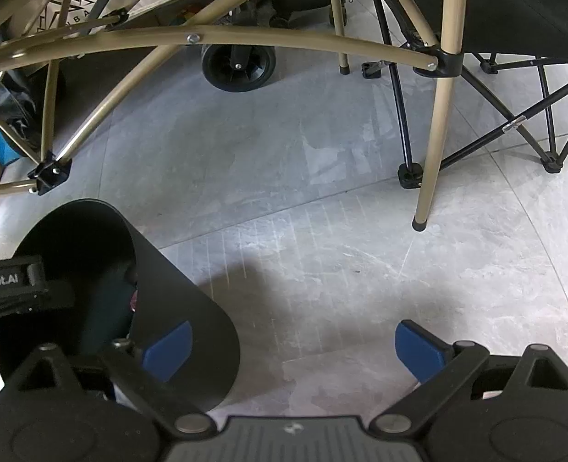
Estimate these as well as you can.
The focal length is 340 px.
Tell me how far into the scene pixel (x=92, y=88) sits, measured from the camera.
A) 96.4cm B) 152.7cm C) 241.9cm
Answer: A) 96.4cm
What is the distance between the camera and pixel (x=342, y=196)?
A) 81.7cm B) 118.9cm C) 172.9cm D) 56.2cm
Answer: D) 56.2cm
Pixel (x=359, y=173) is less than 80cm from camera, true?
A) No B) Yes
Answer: B) Yes
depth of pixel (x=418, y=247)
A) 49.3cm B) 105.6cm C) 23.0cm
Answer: A) 49.3cm
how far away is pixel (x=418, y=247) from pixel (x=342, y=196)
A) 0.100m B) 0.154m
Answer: B) 0.154m
